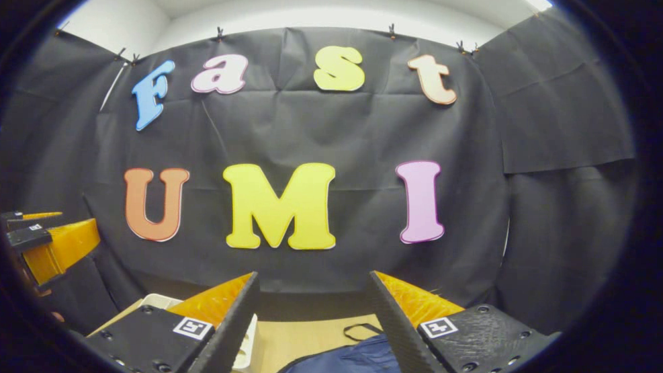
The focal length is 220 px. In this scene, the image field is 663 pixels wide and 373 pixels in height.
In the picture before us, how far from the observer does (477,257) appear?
0.664 meters

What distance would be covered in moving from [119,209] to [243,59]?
0.799m

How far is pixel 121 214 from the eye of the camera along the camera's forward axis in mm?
520

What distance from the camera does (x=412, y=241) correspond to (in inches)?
25.69

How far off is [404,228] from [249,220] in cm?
47.6

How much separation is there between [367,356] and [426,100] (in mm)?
948

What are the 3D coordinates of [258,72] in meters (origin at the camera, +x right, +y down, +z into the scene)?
(-0.250, -0.472, 0.673)

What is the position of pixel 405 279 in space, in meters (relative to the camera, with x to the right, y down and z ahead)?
(0.259, 0.351, 0.659)

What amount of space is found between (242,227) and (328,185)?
0.298 m

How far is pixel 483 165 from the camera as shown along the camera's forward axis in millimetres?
687

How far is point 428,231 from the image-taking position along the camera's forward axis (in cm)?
65.9

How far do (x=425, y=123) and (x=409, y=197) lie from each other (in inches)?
11.68

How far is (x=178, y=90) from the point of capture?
0.641 meters

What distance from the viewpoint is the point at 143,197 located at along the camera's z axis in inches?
22.43

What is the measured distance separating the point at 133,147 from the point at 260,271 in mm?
717

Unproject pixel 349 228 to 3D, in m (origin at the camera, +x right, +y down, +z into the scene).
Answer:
(0.056, 0.141, 0.648)

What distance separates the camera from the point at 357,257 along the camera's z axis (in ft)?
2.085

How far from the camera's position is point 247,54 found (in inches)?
26.89

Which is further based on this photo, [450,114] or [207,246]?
[450,114]

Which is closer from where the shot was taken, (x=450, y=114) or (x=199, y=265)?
(x=199, y=265)
